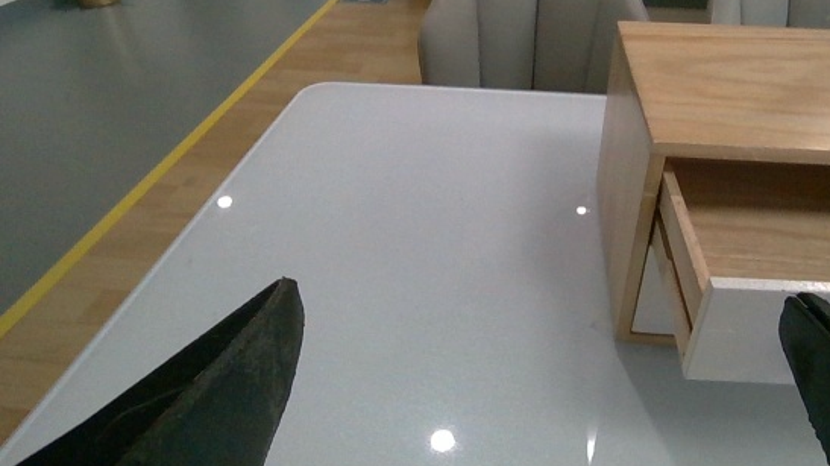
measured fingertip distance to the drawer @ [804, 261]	402 mm
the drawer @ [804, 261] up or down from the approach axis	down
